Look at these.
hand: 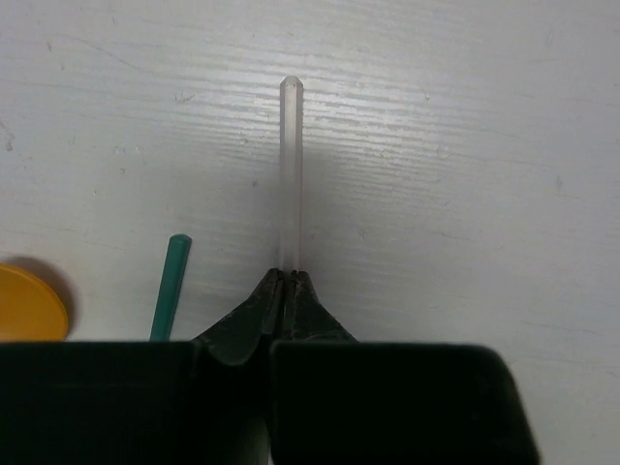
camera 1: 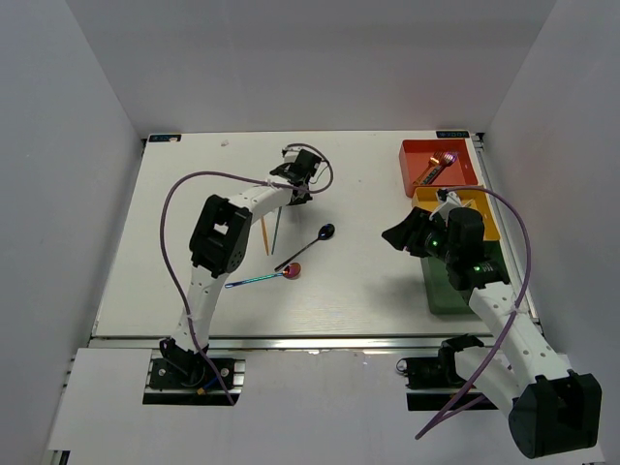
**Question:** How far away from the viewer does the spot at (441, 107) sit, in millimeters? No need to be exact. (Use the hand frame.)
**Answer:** about 139 mm

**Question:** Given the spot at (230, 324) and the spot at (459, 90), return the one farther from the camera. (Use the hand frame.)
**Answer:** the spot at (459, 90)

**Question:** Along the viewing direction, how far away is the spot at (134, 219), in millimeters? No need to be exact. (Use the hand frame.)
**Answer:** about 148 mm

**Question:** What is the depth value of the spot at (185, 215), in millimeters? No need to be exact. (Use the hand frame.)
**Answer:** about 148 mm

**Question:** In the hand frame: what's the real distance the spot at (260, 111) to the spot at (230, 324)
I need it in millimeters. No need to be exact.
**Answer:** about 83 mm

